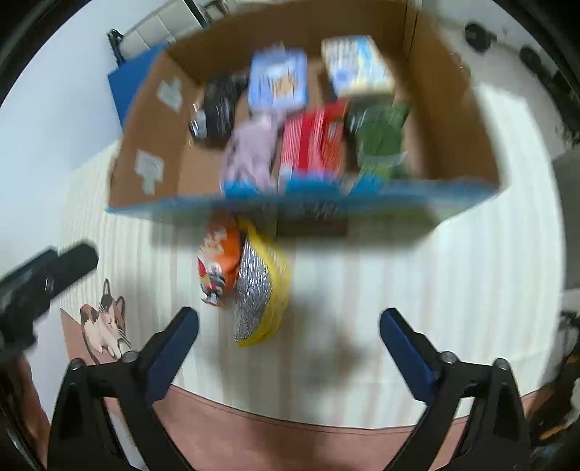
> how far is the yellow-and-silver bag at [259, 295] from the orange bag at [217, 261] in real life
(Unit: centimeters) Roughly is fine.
5
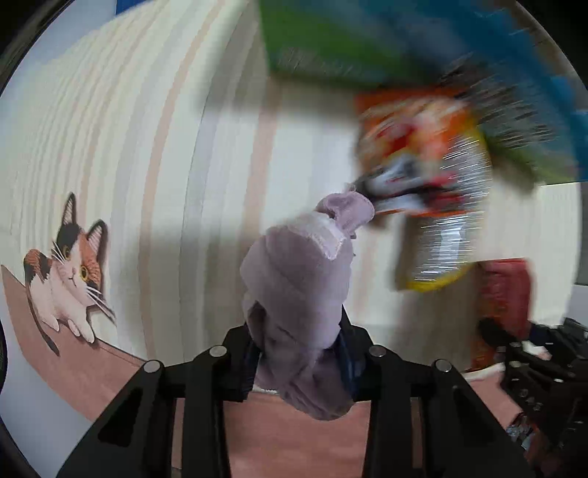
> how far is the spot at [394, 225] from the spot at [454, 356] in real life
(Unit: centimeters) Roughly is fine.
21
